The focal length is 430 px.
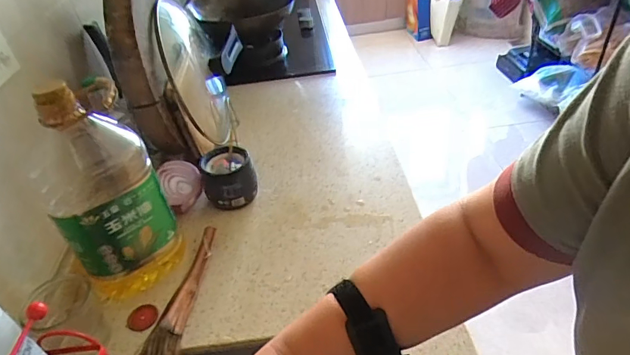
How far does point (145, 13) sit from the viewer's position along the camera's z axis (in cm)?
80.5

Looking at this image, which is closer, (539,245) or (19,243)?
(539,245)

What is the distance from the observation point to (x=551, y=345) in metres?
1.315

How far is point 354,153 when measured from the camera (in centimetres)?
94.9

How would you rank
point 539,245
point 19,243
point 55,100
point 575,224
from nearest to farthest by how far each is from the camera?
1. point 575,224
2. point 539,245
3. point 55,100
4. point 19,243

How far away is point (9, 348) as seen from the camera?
0.434 m

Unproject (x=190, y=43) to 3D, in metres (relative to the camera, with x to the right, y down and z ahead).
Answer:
(-0.282, -0.302, 0.974)

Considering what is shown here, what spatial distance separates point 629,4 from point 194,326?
85.54 inches

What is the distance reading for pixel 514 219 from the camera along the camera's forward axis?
1.053ft

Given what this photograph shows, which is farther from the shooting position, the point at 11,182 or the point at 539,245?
the point at 11,182

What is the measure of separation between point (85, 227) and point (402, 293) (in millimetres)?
467

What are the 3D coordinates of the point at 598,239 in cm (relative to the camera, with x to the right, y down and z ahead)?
(16.6, 3.6, 25.2)

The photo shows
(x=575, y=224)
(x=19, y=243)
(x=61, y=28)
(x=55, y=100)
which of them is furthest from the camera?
(x=61, y=28)

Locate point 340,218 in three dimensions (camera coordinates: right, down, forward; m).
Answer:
(0.048, 0.077, 0.801)

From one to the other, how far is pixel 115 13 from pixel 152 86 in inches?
5.28

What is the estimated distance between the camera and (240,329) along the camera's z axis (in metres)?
0.637

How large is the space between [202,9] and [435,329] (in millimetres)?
1295

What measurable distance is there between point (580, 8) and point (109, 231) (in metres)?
2.431

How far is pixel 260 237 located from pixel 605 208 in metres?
0.613

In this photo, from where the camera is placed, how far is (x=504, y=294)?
14.35 inches

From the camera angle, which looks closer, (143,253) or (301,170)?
(143,253)

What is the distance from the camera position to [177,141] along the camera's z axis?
861 mm

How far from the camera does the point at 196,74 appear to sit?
3.145ft
